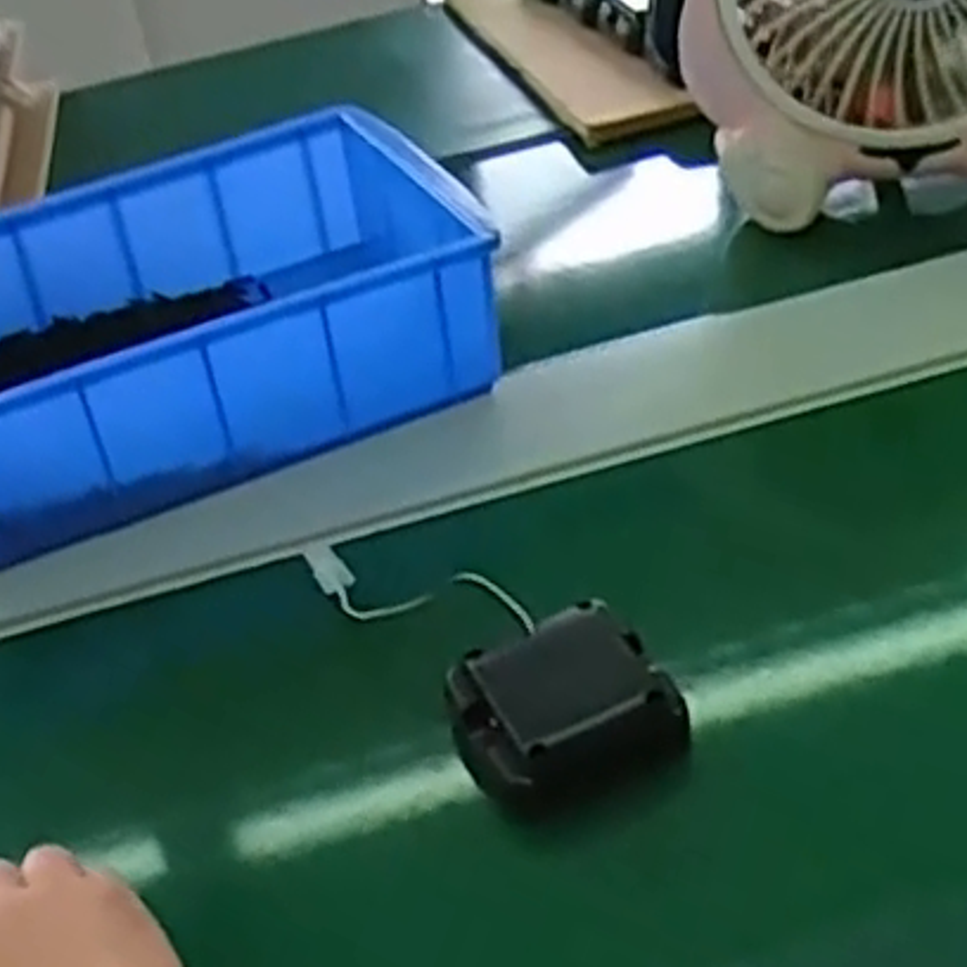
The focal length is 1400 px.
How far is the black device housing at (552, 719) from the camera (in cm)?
49.7
